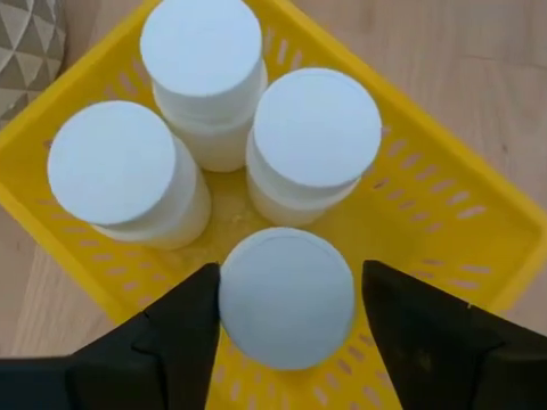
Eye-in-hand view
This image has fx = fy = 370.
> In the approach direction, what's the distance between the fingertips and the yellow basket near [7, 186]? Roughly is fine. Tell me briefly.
11 mm along the approach axis.
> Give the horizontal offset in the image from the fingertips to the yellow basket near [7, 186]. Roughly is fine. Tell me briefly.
86 mm left, approximately.
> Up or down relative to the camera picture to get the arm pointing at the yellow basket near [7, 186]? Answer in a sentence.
That's a move up.
